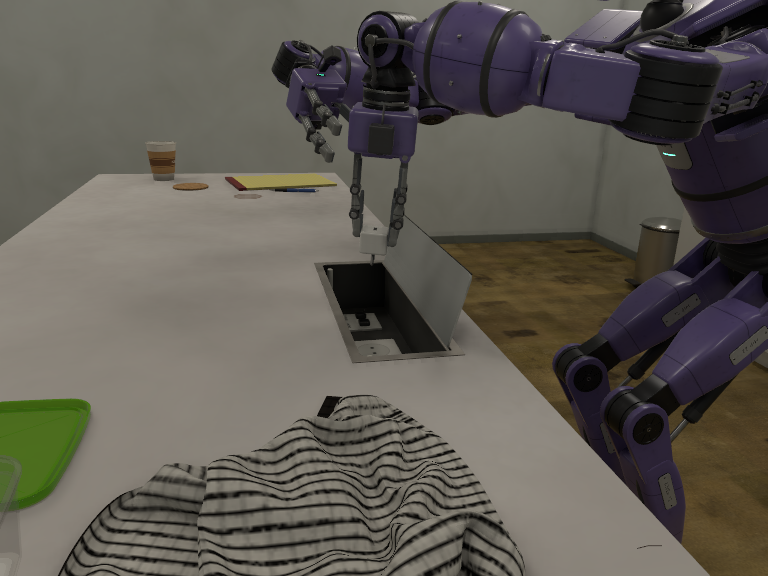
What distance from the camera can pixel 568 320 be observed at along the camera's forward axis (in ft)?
9.575

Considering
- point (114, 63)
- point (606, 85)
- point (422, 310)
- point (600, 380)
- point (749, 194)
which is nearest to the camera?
point (606, 85)

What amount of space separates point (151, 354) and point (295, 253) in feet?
1.530

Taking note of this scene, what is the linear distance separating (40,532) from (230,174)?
1.698 meters

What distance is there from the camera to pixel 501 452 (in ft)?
1.854

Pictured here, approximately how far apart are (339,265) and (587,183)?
3581mm

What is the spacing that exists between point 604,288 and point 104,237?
278.1 centimetres

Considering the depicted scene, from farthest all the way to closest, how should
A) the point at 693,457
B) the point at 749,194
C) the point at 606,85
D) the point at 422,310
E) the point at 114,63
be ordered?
the point at 114,63 > the point at 693,457 > the point at 749,194 > the point at 422,310 > the point at 606,85

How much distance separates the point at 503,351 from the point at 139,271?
1.802m

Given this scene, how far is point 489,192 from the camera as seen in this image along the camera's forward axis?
4.154 m

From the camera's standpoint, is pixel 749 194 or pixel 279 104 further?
pixel 279 104

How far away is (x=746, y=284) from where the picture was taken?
1225 mm

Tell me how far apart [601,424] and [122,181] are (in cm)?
149.9

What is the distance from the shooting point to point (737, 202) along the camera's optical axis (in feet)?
3.705

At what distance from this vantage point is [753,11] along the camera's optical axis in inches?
37.50

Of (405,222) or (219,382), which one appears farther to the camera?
(405,222)

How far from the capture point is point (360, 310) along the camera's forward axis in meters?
1.130

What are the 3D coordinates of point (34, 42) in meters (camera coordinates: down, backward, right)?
(-1.318, -3.314, -1.877)

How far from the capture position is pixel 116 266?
3.486ft

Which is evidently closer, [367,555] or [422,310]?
[367,555]

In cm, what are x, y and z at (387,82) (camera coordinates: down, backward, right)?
(-26.2, -78.7, 0.4)

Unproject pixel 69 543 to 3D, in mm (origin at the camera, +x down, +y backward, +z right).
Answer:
(183, -443, -226)

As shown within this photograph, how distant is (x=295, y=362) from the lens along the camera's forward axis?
0.729m
